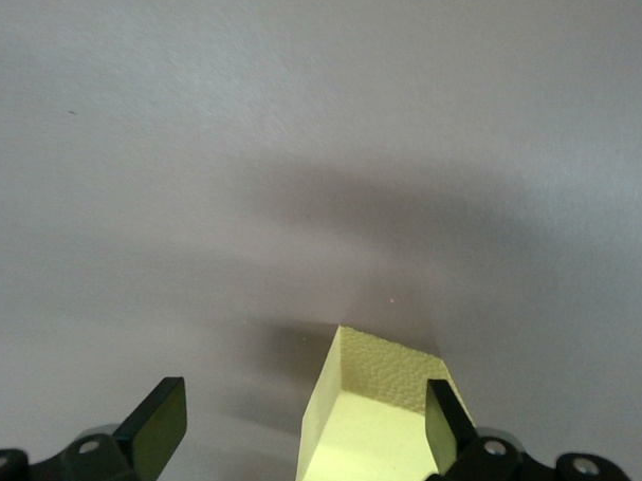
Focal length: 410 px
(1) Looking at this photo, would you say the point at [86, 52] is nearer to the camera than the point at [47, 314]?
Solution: yes
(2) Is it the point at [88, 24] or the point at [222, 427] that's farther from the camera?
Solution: In terms of distance to the camera, between the point at [88, 24] and the point at [222, 427] the larger belongs to the point at [222, 427].
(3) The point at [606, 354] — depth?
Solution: Looking through the camera, the point at [606, 354] is about 21.9 centimetres away.
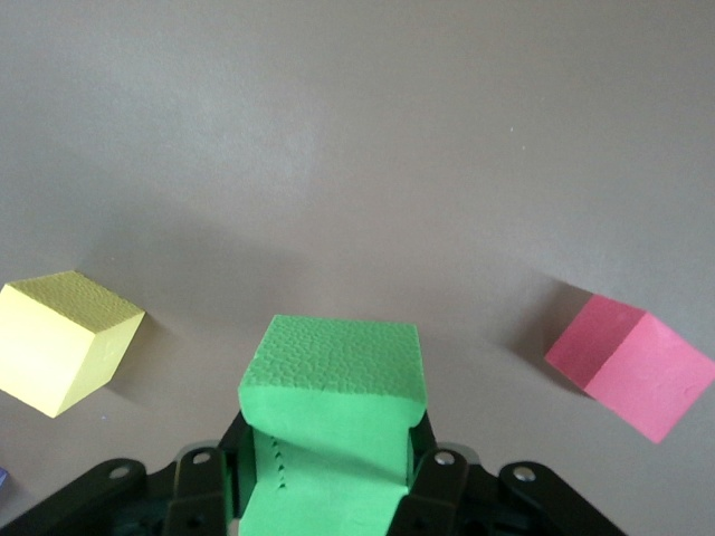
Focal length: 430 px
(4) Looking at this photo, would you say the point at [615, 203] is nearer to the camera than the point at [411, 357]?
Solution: no
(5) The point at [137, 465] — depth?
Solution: Looking through the camera, the point at [137, 465] is about 11.1 centimetres away.
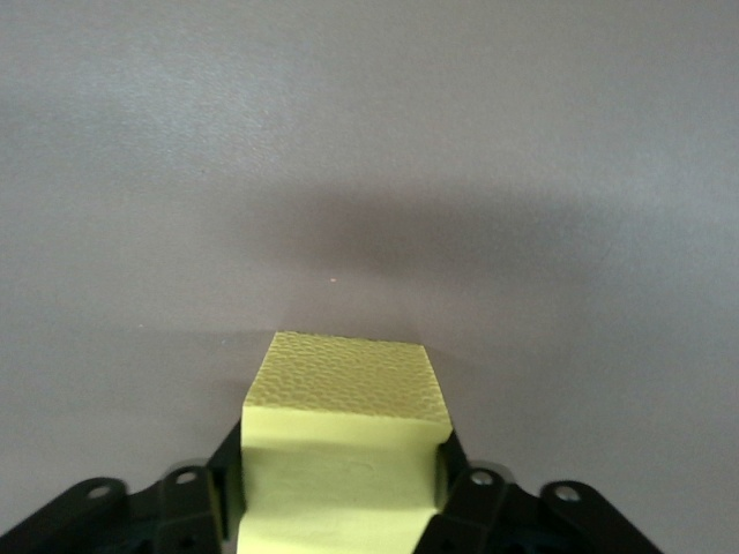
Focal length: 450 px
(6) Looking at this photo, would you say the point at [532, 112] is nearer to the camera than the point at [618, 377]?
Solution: yes
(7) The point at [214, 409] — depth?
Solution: Looking through the camera, the point at [214, 409] is about 18.7 centimetres away.
